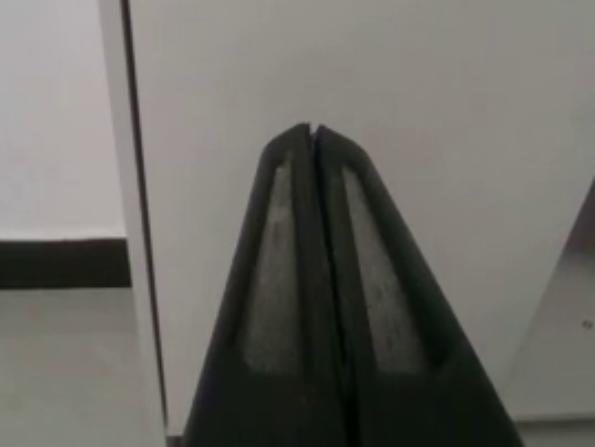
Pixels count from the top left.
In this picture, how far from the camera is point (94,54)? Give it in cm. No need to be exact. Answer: 64 cm.
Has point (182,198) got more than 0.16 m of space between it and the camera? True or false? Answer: True.
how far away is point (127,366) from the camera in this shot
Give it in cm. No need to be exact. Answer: It's roughly 78 cm from the lens.
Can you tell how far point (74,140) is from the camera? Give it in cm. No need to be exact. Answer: Approximately 71 cm.
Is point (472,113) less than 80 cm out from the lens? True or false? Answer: True.
